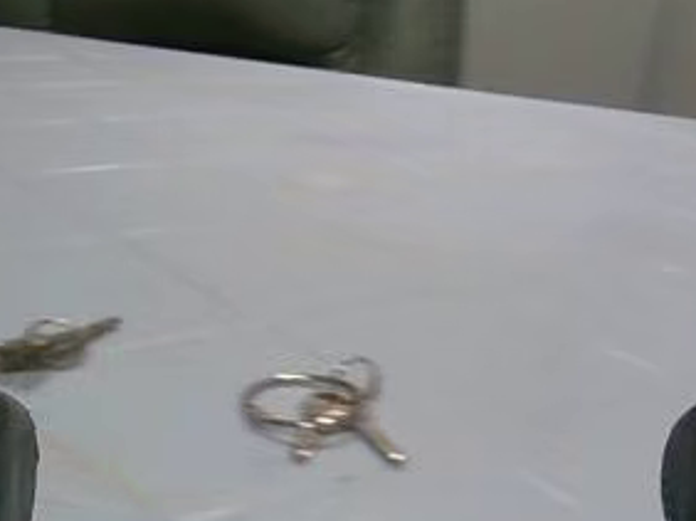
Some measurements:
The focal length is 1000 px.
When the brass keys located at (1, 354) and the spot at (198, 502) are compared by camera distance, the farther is the brass keys located at (1, 354).
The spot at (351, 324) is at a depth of 41.7 cm.
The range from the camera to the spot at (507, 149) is 82.6 cm.
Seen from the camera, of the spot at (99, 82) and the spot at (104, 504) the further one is the spot at (99, 82).
